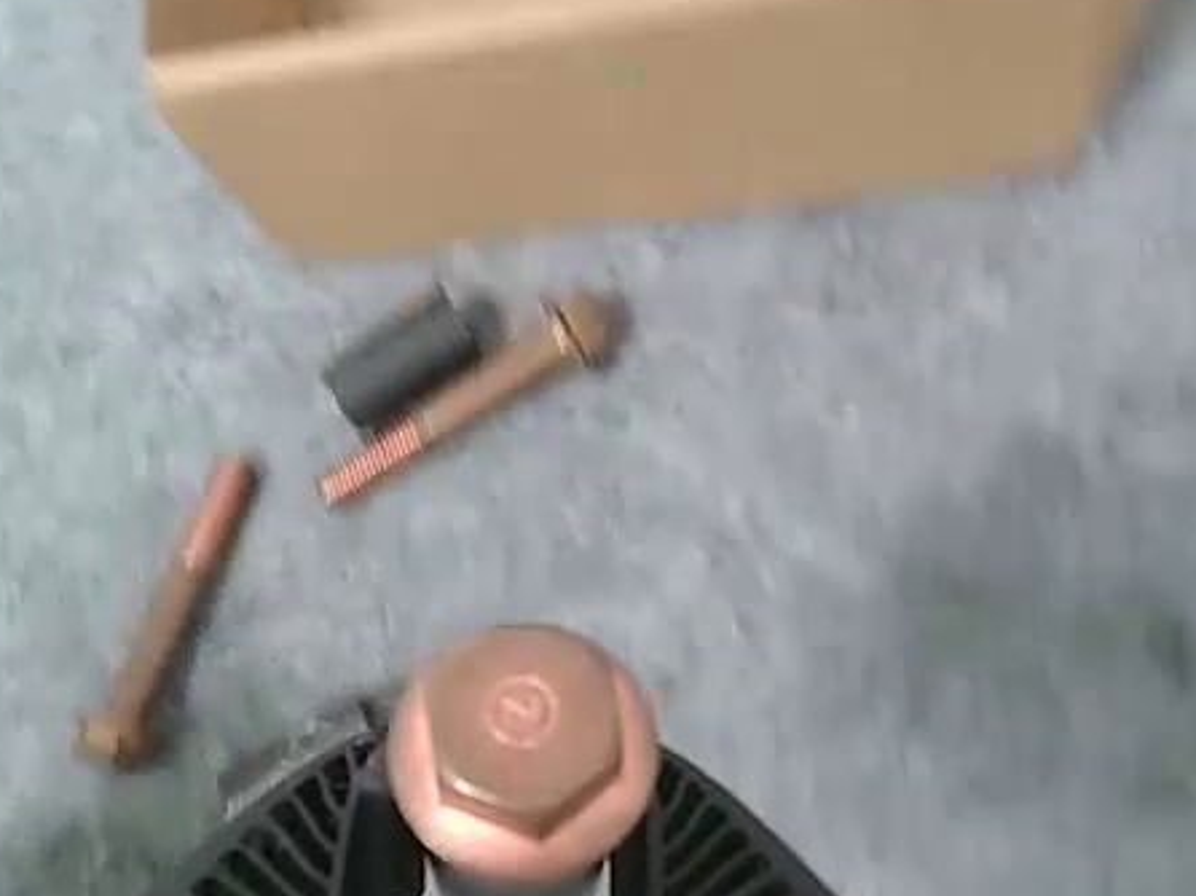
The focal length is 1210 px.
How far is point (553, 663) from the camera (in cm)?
11.0
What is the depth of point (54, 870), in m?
0.27
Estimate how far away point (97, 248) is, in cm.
32.0
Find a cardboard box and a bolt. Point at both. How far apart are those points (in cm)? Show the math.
Cardboard box: pixel (395, 84), depth ≈ 23.6 cm
Bolt: pixel (116, 736), depth ≈ 25.8 cm
Gap in the image plane ≈ 14.5 cm
Depth gap = 25.8 − 23.6 = 2.2 cm
Total distance = √(gap in the image plane² + depth gap²) = √(14.5² + 2.2²) = 14.7 cm
